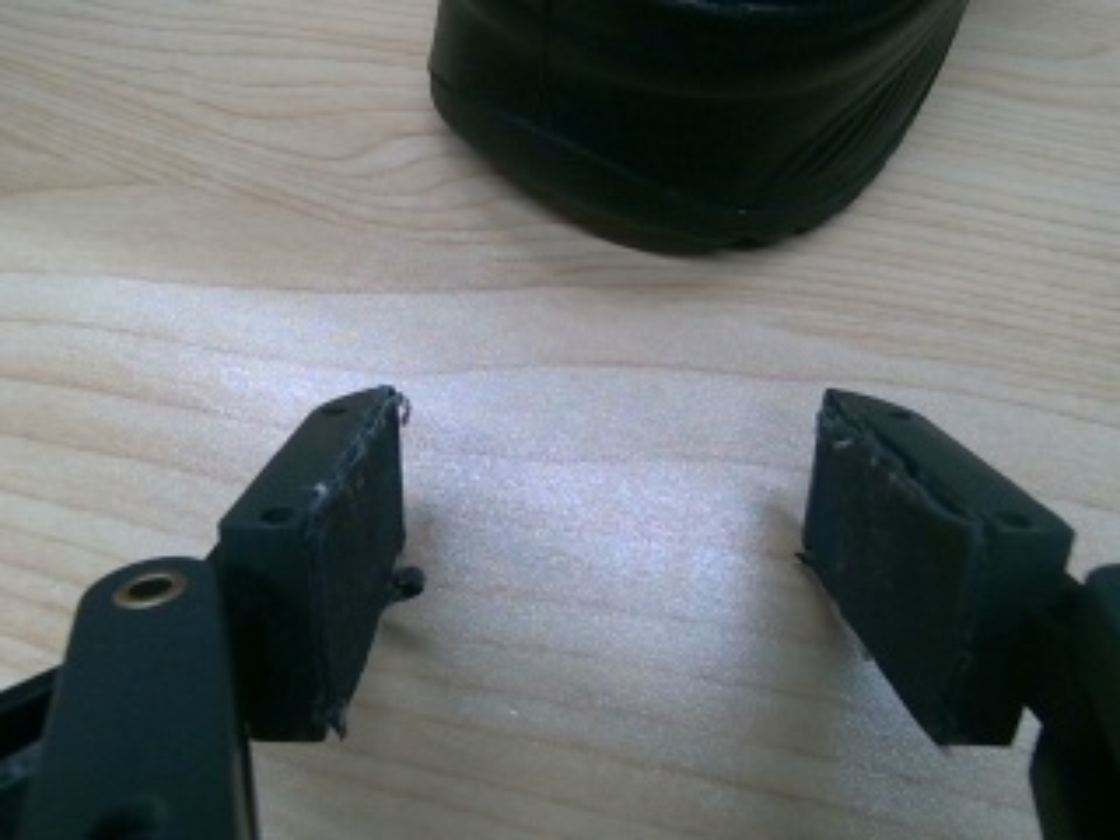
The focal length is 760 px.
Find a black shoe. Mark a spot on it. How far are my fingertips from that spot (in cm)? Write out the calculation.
Where the fingertips would meet: at (604, 463), depth ≈ 11.2 cm
Black shoe: at (698, 117), depth ≈ 11.3 cm
Forward = object depth - fingertip depth = 11.3 - 11.2 = 0.1 cm
Right of the fingertips ≈ 1.4 cm
Down from the fingertips ≈ -5.1 cm
Total distance = sqrt(forward^2 + right^2 + down^2) = sqrt(0.1^2 + 1.4^2 + (-5.1)^2) = 5.3 cm
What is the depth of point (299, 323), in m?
0.12
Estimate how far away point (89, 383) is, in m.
0.12
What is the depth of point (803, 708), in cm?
9.7
